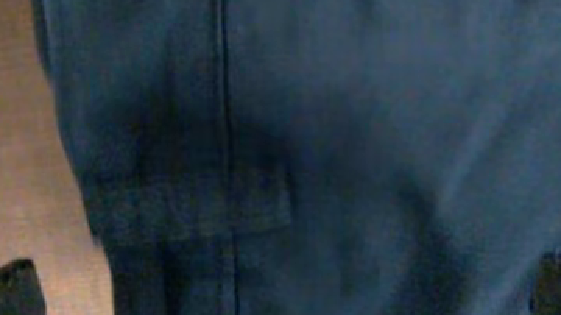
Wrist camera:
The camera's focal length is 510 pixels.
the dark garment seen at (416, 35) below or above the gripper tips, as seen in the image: Above
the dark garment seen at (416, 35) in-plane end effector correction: Right 4.1 cm, then up 2.1 cm
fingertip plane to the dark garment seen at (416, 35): 8.5 cm
